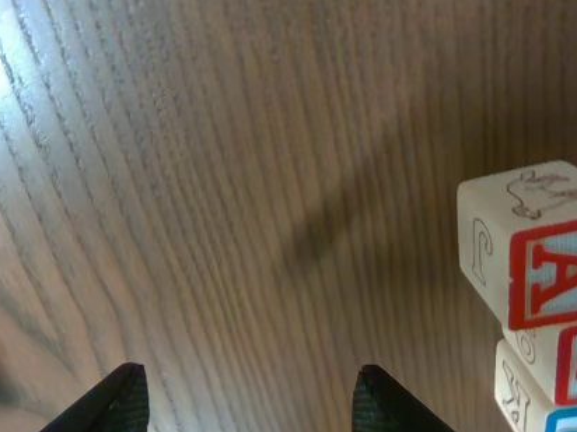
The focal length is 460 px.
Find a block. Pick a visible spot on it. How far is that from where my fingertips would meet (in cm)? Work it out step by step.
Where the fingertips would meet: at (241, 388), depth ~ 9.5 cm
Block: at (552, 225), depth ~ 9.9 cm
Ahead = object depth - fingertip depth = 9.9 - 9.5 = 0.4 cm
Right of the fingertips ~ 6.8 cm
Down from the fingertips ~ -3.4 cm
Distance = sqrt(ahead**2 + right**2 + down**2) = sqrt(0.4**2 + 6.8**2 + (-3.4)**2) = 7.6 cm
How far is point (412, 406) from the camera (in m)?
0.07
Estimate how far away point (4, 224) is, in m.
0.14
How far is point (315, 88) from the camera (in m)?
0.12
